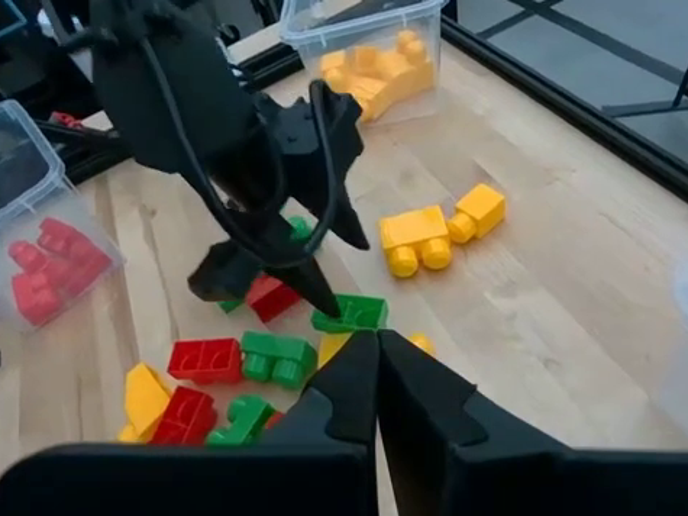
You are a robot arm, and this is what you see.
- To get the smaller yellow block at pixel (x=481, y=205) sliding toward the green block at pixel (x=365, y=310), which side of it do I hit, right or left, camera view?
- right
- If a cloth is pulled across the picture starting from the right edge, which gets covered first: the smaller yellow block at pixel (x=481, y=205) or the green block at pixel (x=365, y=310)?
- the smaller yellow block
